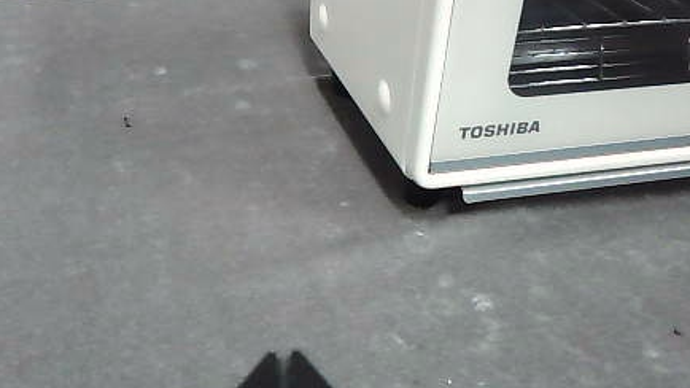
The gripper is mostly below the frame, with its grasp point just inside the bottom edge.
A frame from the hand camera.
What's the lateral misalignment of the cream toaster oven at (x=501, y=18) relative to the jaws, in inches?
Right 3.6in
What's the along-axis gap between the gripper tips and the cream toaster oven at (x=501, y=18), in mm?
215mm
